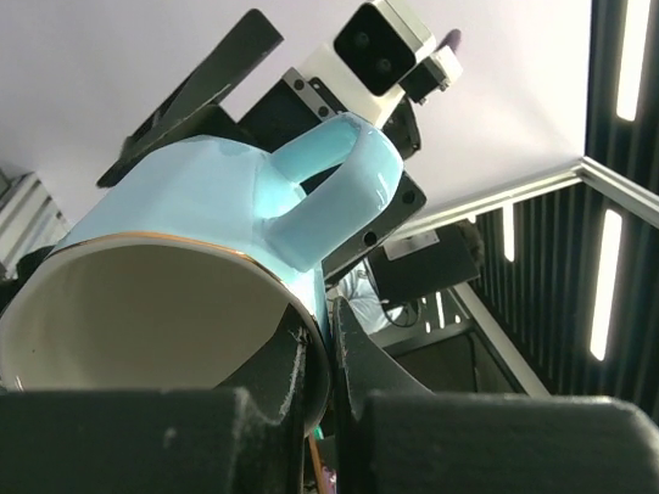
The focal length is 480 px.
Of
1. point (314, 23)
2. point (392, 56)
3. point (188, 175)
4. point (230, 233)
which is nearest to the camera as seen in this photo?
point (230, 233)

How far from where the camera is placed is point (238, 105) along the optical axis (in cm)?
72.9

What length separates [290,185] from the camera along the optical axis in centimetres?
15.8

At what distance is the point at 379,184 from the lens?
0.113m

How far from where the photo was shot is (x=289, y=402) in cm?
7.1

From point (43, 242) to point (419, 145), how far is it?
59.2cm

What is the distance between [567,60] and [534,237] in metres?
3.016

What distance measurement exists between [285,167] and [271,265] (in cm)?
5.6

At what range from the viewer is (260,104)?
282mm

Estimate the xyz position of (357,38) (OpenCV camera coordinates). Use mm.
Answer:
(16, -115, 263)

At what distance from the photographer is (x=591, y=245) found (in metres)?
2.880

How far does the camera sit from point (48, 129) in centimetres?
69.0

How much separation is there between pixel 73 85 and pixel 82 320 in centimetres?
65.2

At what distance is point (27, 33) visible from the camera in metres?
0.620

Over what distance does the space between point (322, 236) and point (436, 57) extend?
0.603 feet

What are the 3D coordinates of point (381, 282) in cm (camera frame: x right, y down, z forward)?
(11.0, 7.5, 100.2)

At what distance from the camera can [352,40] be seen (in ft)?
0.868

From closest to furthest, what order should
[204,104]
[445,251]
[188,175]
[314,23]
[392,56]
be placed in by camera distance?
[188,175], [204,104], [392,56], [314,23], [445,251]

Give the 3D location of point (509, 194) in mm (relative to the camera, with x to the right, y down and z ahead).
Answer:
(342, -101, 903)

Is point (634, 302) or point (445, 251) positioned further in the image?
point (634, 302)

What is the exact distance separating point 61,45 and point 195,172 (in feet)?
2.118

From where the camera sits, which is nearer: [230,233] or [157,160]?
[230,233]
